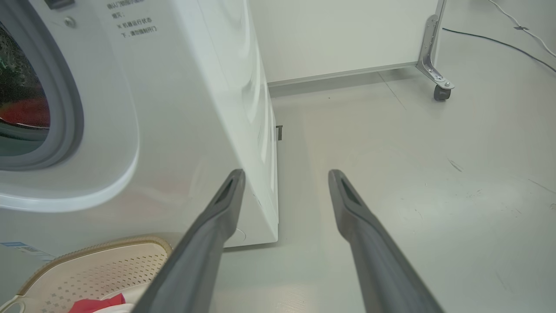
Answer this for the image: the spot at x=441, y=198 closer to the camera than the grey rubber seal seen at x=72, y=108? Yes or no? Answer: no
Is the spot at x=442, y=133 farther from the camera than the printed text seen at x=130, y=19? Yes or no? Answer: yes
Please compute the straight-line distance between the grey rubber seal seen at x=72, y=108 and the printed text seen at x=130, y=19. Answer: roughly 0.133 meters
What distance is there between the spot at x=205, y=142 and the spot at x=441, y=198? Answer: Looks like 0.504 meters.
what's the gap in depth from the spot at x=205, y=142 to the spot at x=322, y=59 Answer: 0.525 meters farther.
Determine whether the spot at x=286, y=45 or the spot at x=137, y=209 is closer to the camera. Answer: The spot at x=137, y=209 is nearer.
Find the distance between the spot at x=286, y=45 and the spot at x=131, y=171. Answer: 0.638 meters
